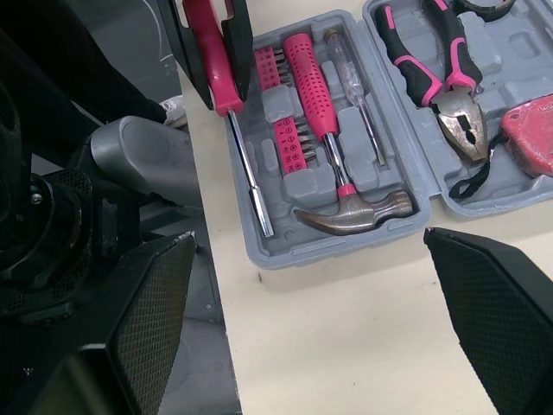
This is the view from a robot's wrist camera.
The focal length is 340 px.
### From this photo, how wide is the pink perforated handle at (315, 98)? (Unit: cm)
I'd estimate 2.2 cm.

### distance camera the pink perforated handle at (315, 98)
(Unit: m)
About 0.254 m.

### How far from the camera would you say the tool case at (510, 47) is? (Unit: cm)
Looks like 24.4 cm.

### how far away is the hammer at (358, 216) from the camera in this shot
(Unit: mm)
About 217 mm from the camera.

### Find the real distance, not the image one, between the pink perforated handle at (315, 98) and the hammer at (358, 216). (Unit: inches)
They're about 3.8 in apart.

